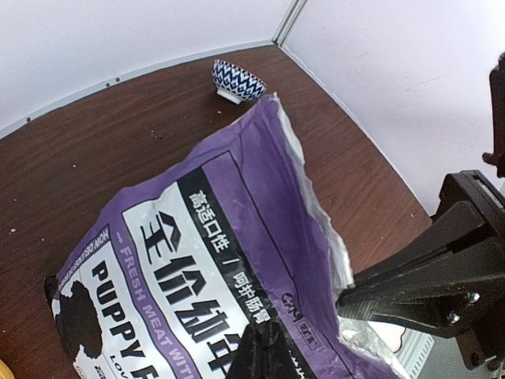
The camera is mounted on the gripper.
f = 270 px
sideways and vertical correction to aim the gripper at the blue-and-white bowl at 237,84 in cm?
4.3 cm left, then 8.8 cm up

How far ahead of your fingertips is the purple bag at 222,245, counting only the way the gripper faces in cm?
about 5.7 cm

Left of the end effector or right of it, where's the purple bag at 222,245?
left

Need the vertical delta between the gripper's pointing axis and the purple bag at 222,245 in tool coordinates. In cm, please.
0.4 cm up

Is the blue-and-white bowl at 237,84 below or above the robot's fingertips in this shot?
above

